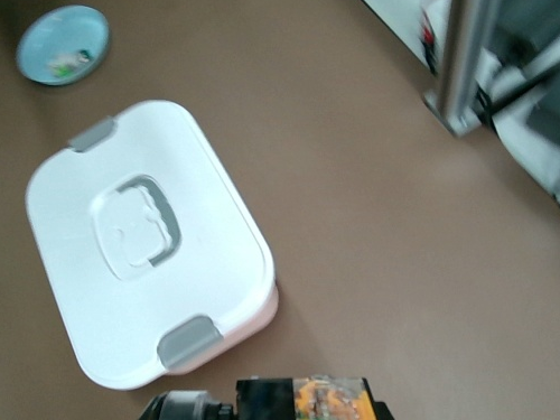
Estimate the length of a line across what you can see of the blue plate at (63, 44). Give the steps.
Actual size ≈ 19.0 cm
Edge pixels: (30, 79), (99, 11)
Size in pixels = √((99 - 30)² + (79 - 11)²) = 97 px
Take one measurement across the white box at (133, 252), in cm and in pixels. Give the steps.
Actual size ≈ 24.3 cm
Edge pixels: (53, 293), (241, 198)
Size in pixels = √((241 - 53)² + (293 - 198)²) = 211 px
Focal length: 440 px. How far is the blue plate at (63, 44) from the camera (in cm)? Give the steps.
Depth = focal length × actual size / size in pixels = 440 × 19.0 / 97 = 86.2 cm
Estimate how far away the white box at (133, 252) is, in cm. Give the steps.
Depth = focal length × actual size / size in pixels = 440 × 24.3 / 211 = 50.7 cm
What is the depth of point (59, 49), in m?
0.84
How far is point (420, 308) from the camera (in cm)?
56.3
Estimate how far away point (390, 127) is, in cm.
66.1
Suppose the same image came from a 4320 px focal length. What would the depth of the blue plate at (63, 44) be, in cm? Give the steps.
Depth = focal length × actual size / size in pixels = 4320 × 19.0 / 97 = 846.2 cm
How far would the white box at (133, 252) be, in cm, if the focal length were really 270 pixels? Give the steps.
Depth = focal length × actual size / size in pixels = 270 × 24.3 / 211 = 31.1 cm
